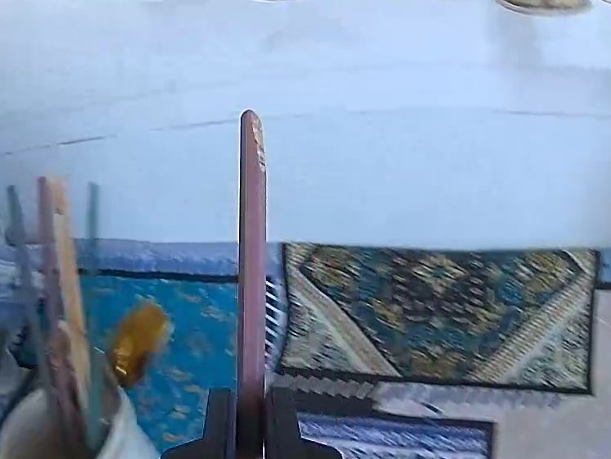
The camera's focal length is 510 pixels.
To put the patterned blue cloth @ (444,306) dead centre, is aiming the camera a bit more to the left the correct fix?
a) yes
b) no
b
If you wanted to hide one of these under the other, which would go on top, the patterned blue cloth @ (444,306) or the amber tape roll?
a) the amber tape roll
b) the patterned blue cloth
b
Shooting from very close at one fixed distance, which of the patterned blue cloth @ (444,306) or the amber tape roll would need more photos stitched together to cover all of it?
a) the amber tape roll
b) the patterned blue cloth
b
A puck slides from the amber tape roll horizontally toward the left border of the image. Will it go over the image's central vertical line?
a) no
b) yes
a
